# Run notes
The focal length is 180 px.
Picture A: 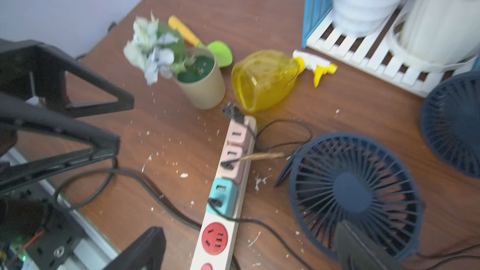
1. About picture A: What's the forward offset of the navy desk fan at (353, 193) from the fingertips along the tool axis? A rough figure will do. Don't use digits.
seven centimetres
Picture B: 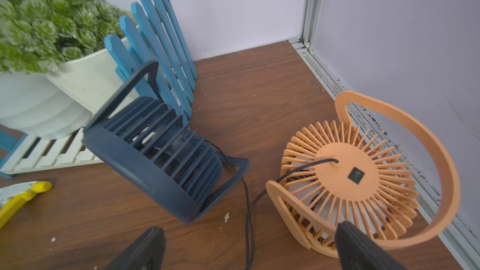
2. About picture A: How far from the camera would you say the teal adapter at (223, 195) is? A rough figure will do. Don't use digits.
twenty-one centimetres
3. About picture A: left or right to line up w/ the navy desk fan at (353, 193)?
right
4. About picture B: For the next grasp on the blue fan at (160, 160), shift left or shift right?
left
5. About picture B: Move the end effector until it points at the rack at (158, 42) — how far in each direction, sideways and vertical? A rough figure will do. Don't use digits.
twelve centimetres to the left, then eight centimetres up
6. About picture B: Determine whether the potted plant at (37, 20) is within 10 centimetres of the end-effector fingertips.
no
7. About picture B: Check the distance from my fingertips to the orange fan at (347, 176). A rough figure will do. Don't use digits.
twelve centimetres
